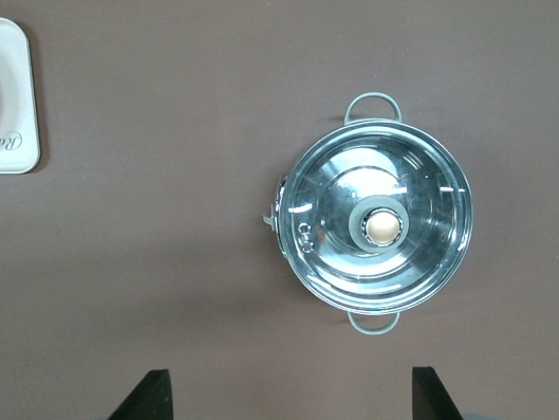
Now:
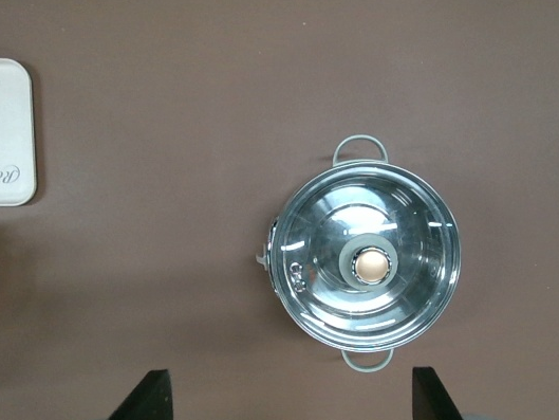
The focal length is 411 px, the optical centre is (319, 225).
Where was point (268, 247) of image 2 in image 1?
[276, 207]
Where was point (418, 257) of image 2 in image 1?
[428, 221]
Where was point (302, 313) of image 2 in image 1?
[309, 275]
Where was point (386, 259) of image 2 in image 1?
[397, 221]
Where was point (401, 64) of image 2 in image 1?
[417, 18]
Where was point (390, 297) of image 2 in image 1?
[398, 261]
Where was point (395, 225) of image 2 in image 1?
[405, 189]
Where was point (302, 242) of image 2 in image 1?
[310, 205]
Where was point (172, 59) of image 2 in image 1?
[177, 8]
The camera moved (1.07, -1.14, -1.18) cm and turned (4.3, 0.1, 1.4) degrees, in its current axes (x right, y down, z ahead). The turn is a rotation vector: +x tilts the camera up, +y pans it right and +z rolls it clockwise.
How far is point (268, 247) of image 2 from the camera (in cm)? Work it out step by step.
In image 1: (276, 207)
Lens distortion: small
Corrected for the turn = (276, 207) rotated by (-4.3, -0.1, -1.4) degrees = (275, 239)
Parallax in y = 239 - 247 = -8 px, too small to triangulate
Depth by eye ≈ 58.0 cm
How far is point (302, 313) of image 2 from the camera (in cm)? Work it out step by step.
In image 1: (309, 275)
Lens distortion: small
Corrected for the turn = (309, 275) rotated by (-4.3, -0.1, -1.4) degrees = (310, 307)
Parallax in x = 310 - 302 = 8 px, too small to triangulate
Depth by eye ≈ 55.6 cm
